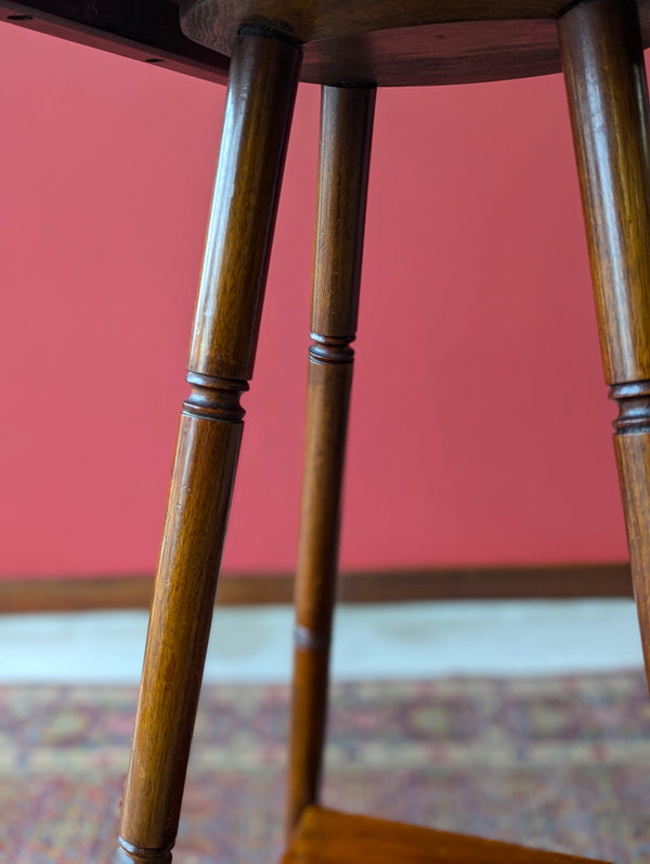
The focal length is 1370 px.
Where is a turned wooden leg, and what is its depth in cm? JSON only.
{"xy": [208, 438], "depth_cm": 68.2}
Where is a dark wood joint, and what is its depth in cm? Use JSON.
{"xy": [215, 398], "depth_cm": 68.0}
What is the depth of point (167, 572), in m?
0.692
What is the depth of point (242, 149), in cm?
68.1
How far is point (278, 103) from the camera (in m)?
0.686
